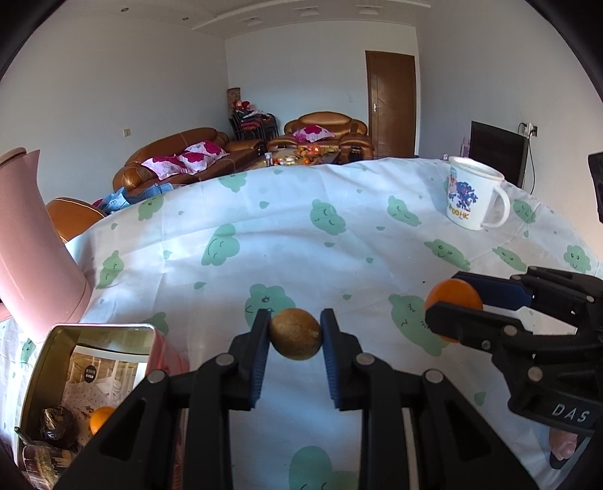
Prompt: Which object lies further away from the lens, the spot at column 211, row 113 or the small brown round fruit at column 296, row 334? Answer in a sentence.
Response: Comparing the small brown round fruit at column 296, row 334 and the spot at column 211, row 113, the more distant object is the spot at column 211, row 113.

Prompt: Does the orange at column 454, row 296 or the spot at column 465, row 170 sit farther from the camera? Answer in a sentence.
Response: When the orange at column 454, row 296 and the spot at column 465, row 170 are compared by camera distance, the farther is the spot at column 465, row 170.

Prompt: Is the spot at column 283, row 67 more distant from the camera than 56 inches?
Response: Yes

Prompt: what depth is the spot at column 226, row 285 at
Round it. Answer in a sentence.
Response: The camera sees the spot at column 226, row 285 at a depth of 9 inches.

